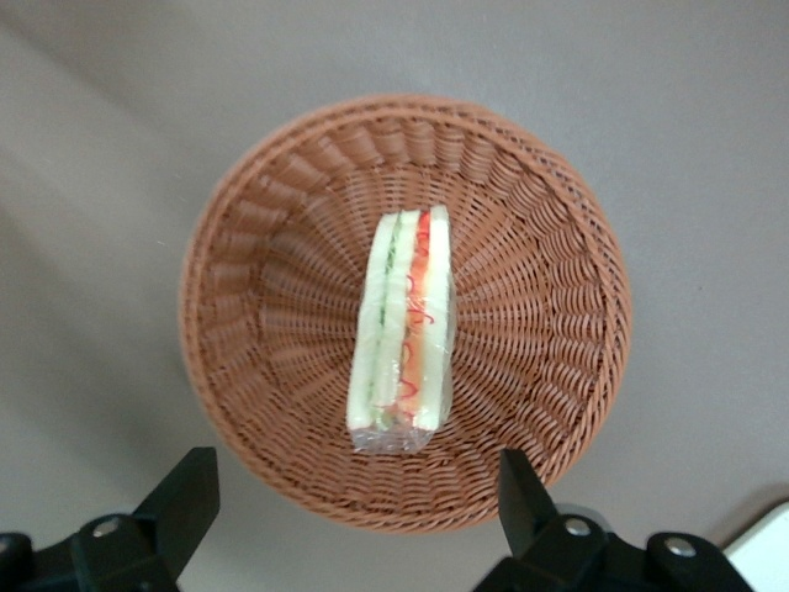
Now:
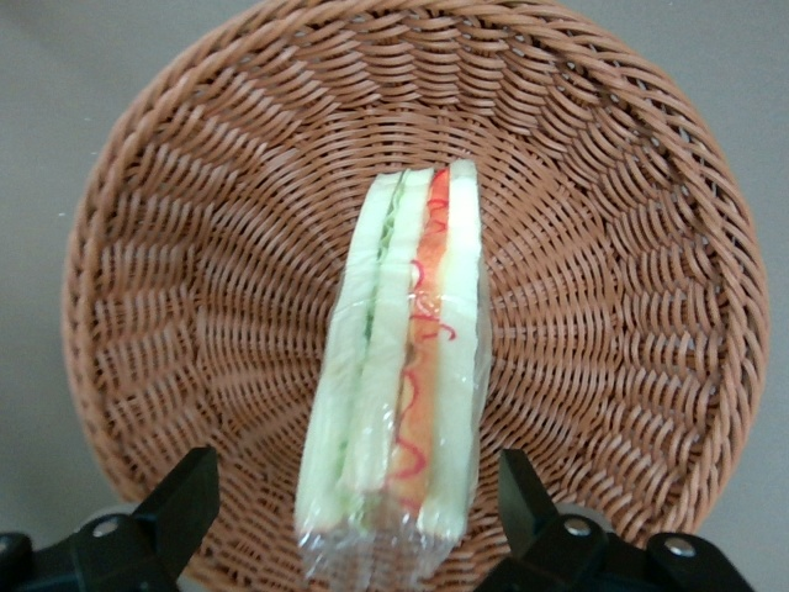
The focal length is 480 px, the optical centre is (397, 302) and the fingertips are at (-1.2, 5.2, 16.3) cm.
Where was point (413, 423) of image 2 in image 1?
[409, 371]
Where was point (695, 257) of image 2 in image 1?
[587, 266]
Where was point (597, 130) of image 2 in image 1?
[524, 185]
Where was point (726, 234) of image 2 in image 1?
[603, 254]
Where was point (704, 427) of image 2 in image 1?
[596, 374]
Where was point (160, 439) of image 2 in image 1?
[242, 395]
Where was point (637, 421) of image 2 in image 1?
[561, 373]
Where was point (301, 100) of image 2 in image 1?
[331, 166]
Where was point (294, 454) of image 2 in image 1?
[330, 404]
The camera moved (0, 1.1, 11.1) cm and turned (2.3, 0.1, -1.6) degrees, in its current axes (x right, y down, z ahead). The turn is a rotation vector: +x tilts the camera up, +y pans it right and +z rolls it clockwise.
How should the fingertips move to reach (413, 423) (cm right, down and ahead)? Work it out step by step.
Same point in image 1: (409, 371)
Lens distortion: small
Corrected for the turn = (409, 371) rotated by (-2.3, -0.1, 1.6) degrees = (406, 391)
Disparity in y = 391 - 423 = -32 px
Pixels from centre = 391 - 302 = 89 px
Depth = (focal length × move down - pixels from centre × move ahead) / disparity = (480 × 1.1 - 89 × 11.1) / (-32) = (528 - 987.9) / (-32) = -459.9 / (-32) = 14.4 cm
Right of the camera = (x - centre x) × depth / focal length = (413 - 397) × 14.4 / 480 = 0.5 cm
Down from the camera = (y - centre y) × depth / focal length = (423 - 302) × 14.4 / 480 = 3.6 cm
From the fingertips = (right, down, depth) - fingertips = (0.5, 3.6, 14.4) - (-1.2, 5.2, 16.3) = (1.7, -1.6, -1.9) cm
Between the fingers? no
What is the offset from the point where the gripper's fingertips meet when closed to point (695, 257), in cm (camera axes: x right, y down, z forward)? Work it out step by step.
Same point in image 1: (587, 266)
Lens distortion: small
Corrected for the turn = (587, 266) rotated by (-2.3, -0.1, 1.6) degrees = (586, 291)
Disparity in x = 586 - 695 = -109 px
Pixels from centre = 586 - 397 = 189 px
Depth = (focal length × move right - pixels from centre × move ahead) / disparity = (480 × 0 - 189 × 11.1) / (-109) = (0 - 2097.9) / (-109) = -2097.9 / (-109) = 19.2 cm
Right of the camera = (x - centre x) × depth / focal length = (695 - 397) × 19.2 / 480 = 11.9 cm
Down from the camera = (y - centre y) × depth / focal length = (257 - 302) × 19.2 / 480 = -1.8 cm
From the fingertips = (right, down, depth) - fingertips = (11.9, -1.8, 19.2) - (-1.2, 5.2, 16.3) = (13.1, -7.0, 2.9) cm
Between the fingers? no
